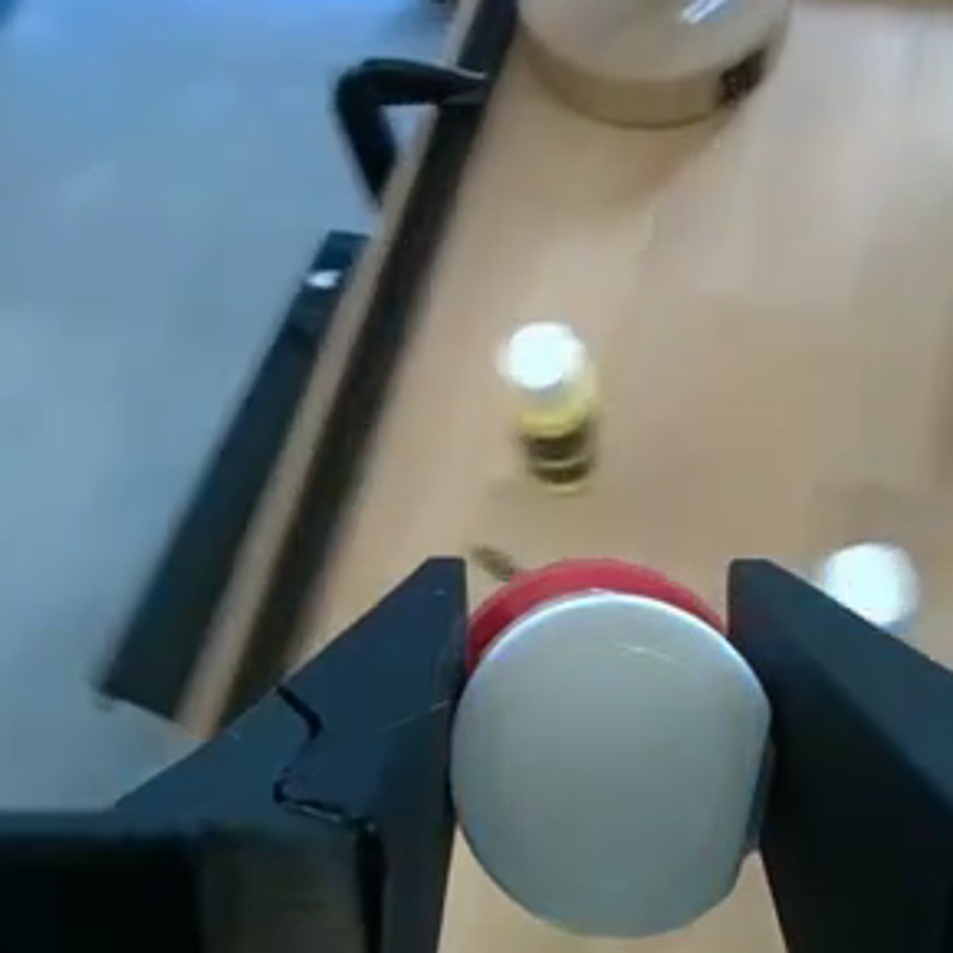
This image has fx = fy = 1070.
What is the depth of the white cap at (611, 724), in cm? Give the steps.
Actual size ~ 2.7 cm
Edges: (583, 931), (629, 595)
Apparent size = sqrt((629 - 583)**2 + (931 - 595)**2) = 339 px
Distance = focal length * actual size / apparent size = 1070 * 2.7 / 339 = 8.5 cm
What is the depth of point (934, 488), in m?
0.44
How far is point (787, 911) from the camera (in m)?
0.09
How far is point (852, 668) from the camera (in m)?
0.08
